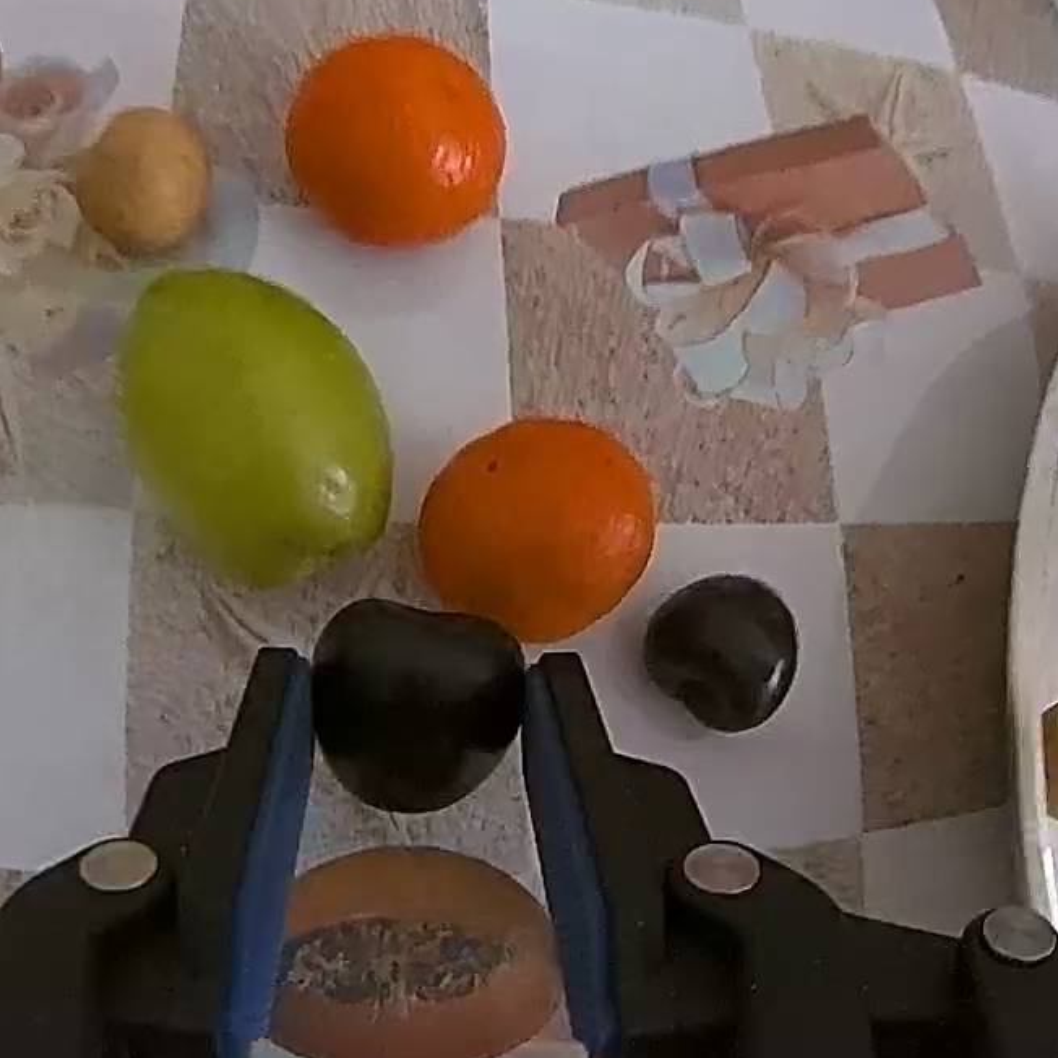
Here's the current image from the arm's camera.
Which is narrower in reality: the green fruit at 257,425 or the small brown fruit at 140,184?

the small brown fruit

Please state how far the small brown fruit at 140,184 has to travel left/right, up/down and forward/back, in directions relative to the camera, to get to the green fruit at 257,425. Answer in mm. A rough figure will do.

right 25 millimeters, down 41 millimeters and back 25 millimeters

